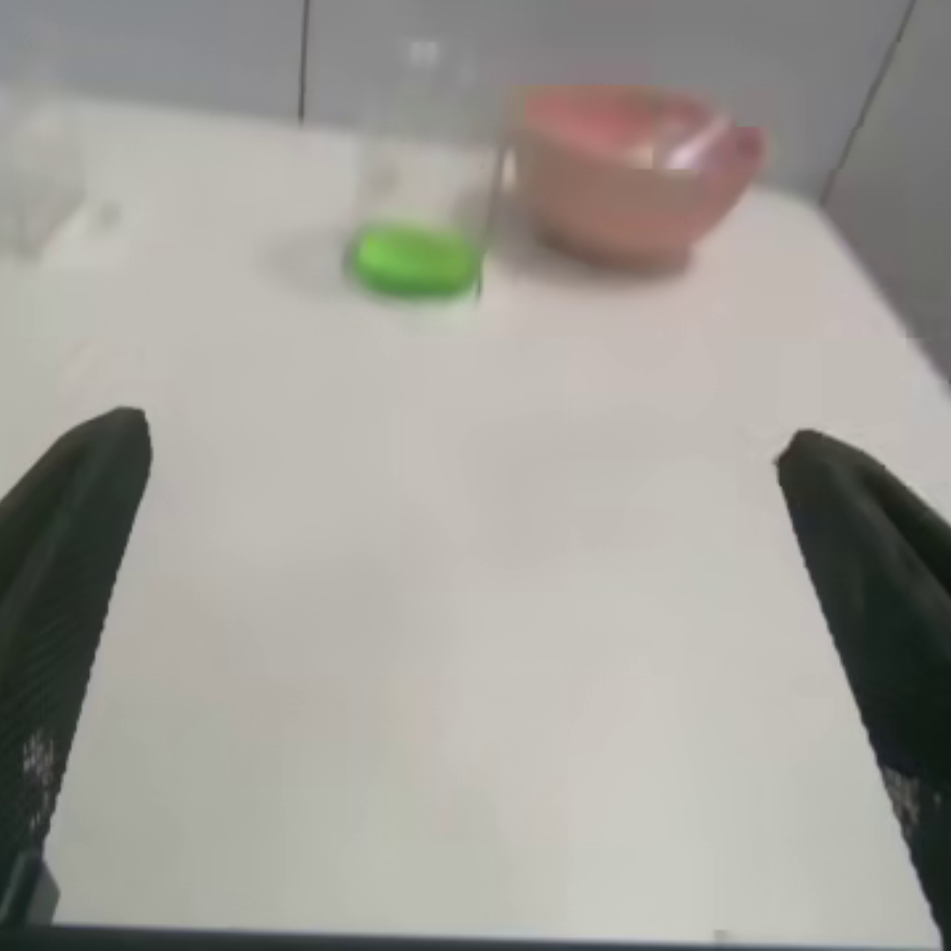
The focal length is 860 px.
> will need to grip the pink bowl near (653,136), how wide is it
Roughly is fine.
0.13 metres
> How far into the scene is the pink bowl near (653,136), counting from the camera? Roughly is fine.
0.55 metres
